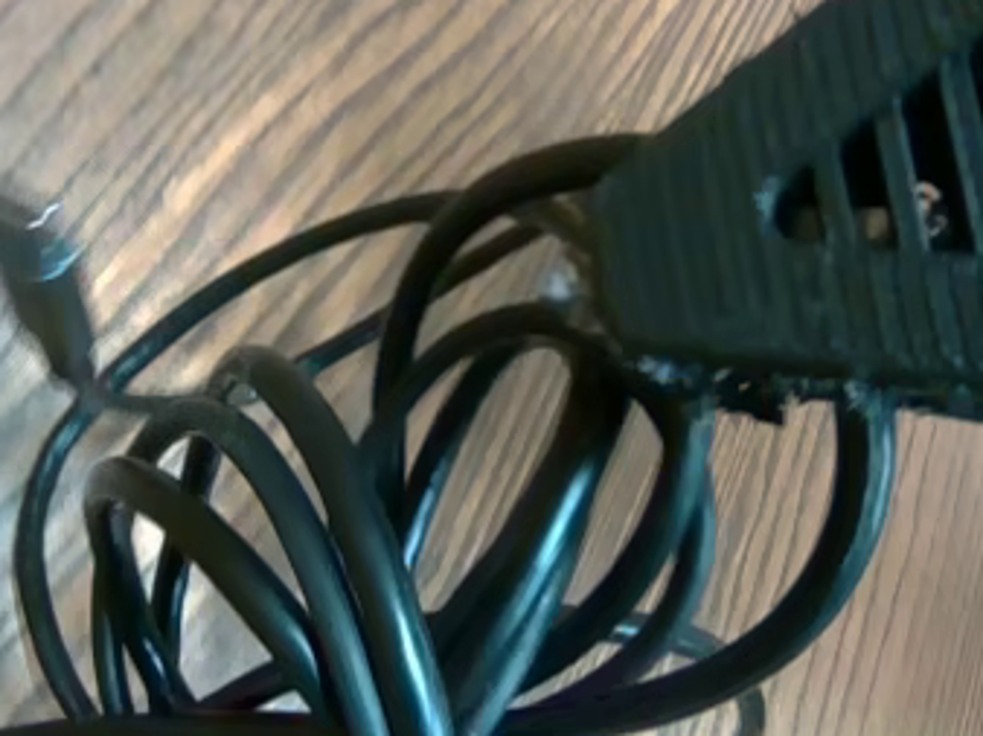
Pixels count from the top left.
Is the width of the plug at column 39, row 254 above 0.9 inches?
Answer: nope
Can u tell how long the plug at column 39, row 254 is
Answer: approx. 1.5 inches
